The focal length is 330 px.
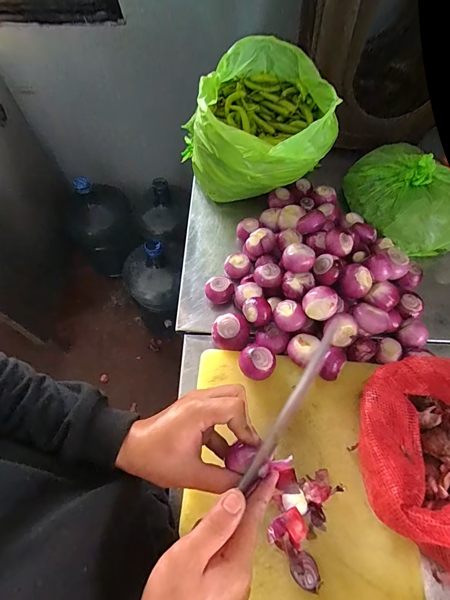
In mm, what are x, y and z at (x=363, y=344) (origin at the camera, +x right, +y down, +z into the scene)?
(215, 69, 511)

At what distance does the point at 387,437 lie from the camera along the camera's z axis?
41.9cm

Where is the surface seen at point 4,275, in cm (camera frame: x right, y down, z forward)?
(-77.7, -8.8, 115.6)

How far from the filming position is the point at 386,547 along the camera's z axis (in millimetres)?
412

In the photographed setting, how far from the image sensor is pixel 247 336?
1.801ft

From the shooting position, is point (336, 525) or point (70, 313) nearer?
point (336, 525)

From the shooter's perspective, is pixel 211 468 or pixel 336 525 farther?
pixel 336 525

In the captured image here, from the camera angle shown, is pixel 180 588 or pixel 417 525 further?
pixel 417 525

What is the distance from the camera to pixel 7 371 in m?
0.329

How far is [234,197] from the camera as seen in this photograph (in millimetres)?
675

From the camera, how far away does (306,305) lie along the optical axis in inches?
19.25

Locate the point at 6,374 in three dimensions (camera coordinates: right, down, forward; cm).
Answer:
(-21.7, 7.4, 32.6)

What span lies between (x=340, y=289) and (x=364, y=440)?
0.219 m

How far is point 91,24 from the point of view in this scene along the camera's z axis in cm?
88.1

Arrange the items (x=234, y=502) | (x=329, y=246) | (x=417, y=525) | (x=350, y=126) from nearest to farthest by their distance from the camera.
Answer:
(x=234, y=502) → (x=417, y=525) → (x=329, y=246) → (x=350, y=126)

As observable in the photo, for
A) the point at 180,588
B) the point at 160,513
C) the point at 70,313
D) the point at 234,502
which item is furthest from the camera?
the point at 70,313

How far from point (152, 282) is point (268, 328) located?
26.13 inches

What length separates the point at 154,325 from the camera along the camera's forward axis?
1.341m

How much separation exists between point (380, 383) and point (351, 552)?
0.693 ft

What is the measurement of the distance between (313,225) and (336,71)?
29.2cm

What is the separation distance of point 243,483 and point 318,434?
0.729 ft

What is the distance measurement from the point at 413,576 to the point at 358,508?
0.088 m

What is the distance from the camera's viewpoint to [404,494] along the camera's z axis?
37.8 centimetres
